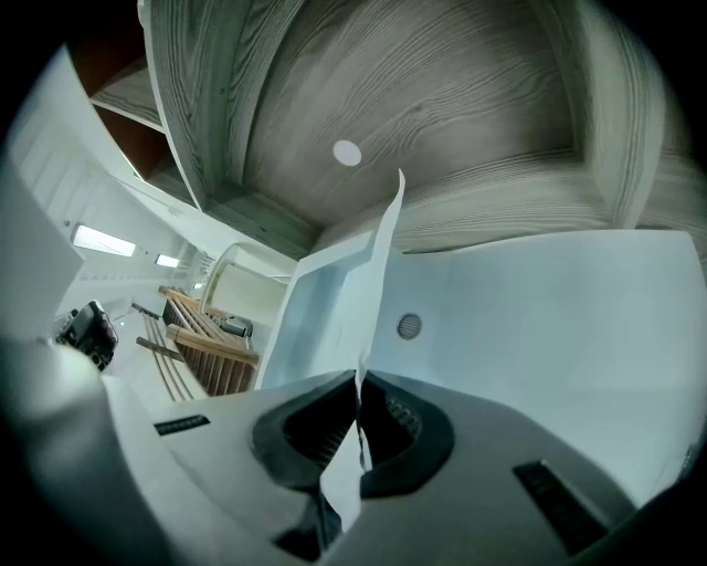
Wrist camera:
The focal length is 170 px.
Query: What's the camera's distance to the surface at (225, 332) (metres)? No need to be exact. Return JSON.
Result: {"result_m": 2.61}
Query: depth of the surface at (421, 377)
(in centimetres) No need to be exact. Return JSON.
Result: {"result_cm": 14}
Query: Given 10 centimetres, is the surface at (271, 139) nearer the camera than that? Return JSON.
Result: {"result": false}
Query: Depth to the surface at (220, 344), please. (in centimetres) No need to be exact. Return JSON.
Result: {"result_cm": 172}
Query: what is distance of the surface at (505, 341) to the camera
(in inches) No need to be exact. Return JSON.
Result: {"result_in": 4}
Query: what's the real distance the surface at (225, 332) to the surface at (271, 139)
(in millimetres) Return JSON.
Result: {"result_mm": 3477}
